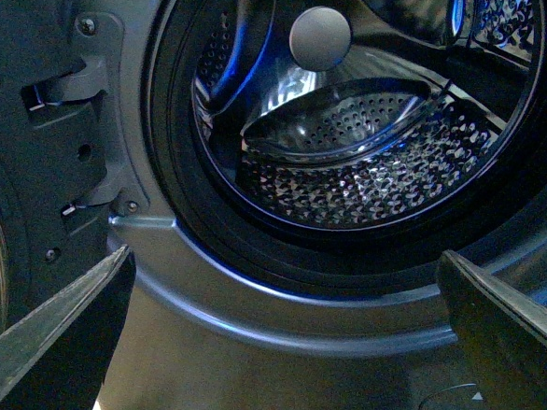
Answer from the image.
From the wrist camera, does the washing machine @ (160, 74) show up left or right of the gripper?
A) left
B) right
A) left
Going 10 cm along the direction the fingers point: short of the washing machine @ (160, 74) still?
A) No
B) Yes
B) Yes
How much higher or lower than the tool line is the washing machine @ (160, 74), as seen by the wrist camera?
Up by 0.5 cm.
